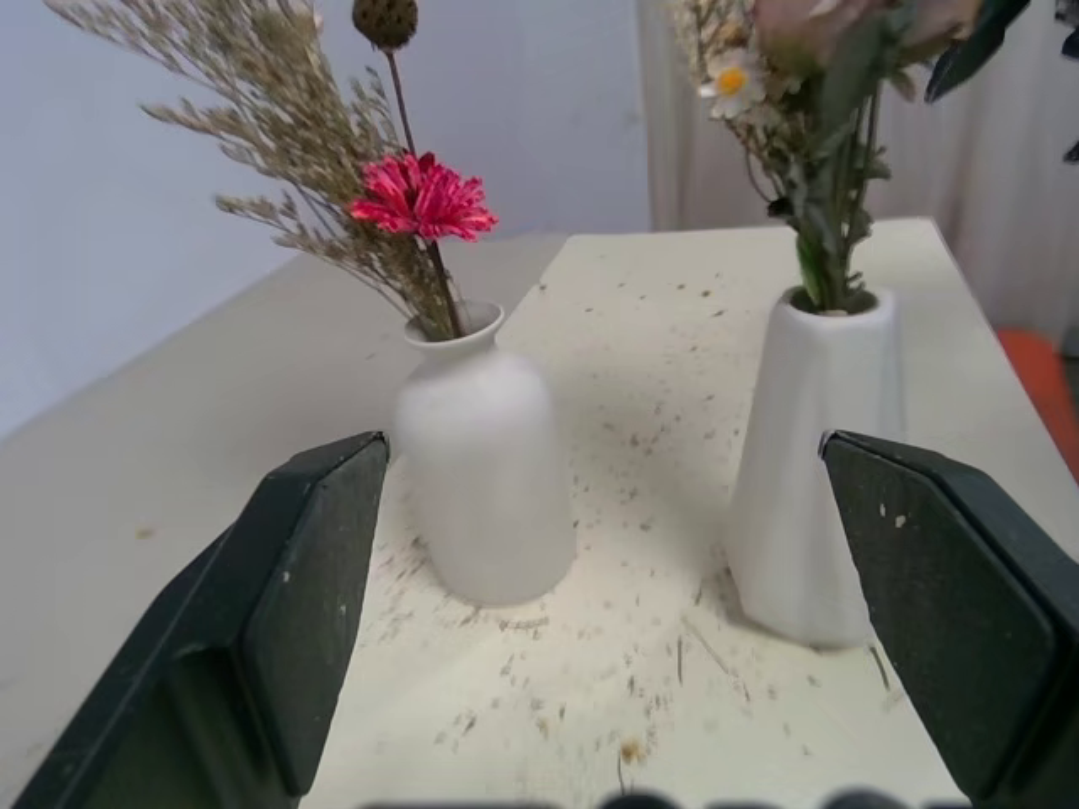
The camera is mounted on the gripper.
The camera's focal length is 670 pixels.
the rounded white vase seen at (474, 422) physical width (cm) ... 7.1
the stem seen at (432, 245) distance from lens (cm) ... 26.1
